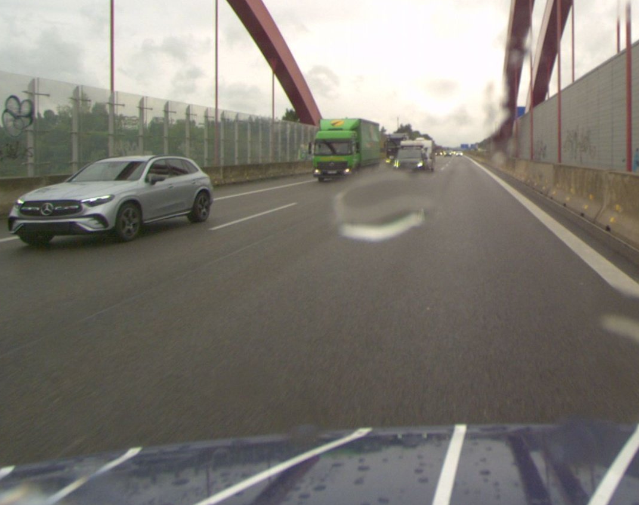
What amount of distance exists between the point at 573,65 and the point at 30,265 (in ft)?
94.1

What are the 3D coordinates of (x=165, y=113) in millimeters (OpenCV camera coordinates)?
(-6726, -6525, 27116)

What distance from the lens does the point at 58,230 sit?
11086 millimetres

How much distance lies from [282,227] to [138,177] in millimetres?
3638

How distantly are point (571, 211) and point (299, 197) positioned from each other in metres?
12.4

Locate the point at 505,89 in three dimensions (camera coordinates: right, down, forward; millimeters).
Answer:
(16045, -13924, 43558)

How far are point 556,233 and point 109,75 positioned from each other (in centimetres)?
2184

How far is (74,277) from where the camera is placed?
9170 millimetres

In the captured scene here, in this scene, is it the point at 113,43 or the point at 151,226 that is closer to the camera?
the point at 151,226

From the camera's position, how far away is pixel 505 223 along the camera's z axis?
1141cm

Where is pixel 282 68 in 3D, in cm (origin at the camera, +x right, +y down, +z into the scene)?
(-274, -1502, 4485)

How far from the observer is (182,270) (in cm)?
900

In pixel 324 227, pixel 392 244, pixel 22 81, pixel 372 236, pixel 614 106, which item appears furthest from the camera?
pixel 22 81

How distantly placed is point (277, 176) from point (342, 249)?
28.5 metres

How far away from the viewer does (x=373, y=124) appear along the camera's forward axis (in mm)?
35762

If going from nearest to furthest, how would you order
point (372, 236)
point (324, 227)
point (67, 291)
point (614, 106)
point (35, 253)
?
point (67, 291), point (372, 236), point (35, 253), point (324, 227), point (614, 106)

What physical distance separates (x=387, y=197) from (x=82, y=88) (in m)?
11.6

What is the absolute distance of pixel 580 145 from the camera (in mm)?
21902

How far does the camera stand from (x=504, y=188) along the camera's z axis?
20891mm

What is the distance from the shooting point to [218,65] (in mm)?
34458

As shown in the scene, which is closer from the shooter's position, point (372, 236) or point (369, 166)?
point (372, 236)

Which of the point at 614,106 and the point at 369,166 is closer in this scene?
the point at 614,106

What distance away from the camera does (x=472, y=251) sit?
28.7 feet
